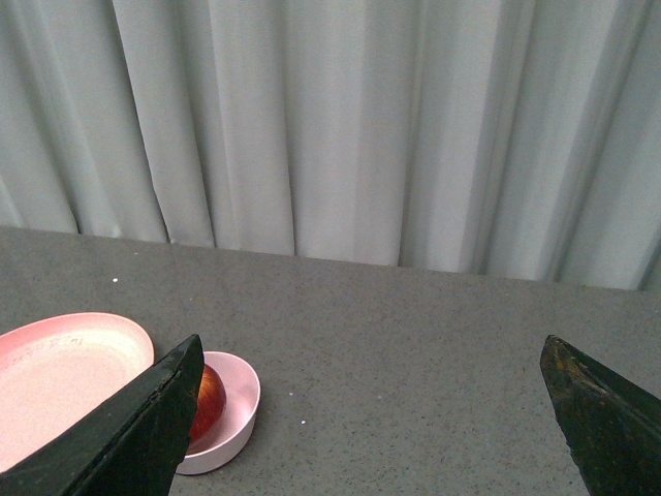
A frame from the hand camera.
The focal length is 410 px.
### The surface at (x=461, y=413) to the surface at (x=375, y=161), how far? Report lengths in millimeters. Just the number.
352

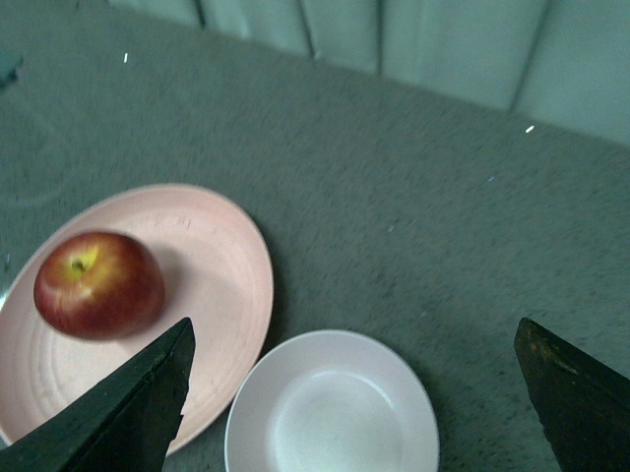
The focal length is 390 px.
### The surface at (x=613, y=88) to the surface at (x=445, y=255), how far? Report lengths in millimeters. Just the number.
194

